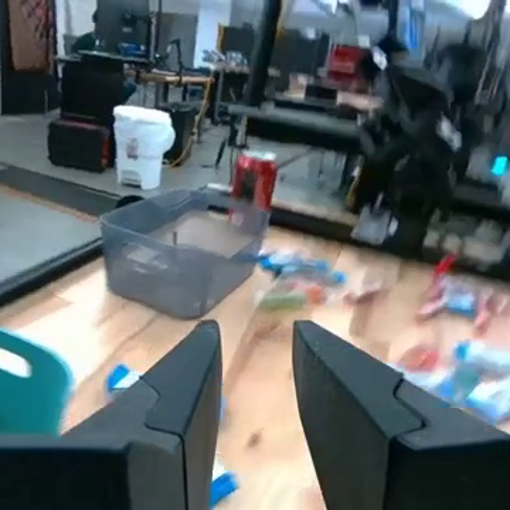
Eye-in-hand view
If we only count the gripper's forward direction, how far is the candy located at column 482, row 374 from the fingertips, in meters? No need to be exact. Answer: 0.29
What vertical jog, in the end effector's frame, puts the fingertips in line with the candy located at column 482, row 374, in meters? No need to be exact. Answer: down 0.20
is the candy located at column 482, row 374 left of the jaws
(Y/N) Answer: N
